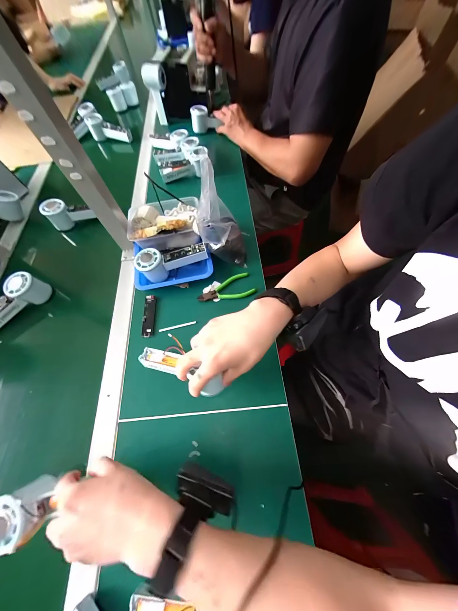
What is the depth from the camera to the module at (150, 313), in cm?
44.4
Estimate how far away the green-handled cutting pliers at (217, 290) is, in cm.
46.4
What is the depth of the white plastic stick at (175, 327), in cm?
43.6
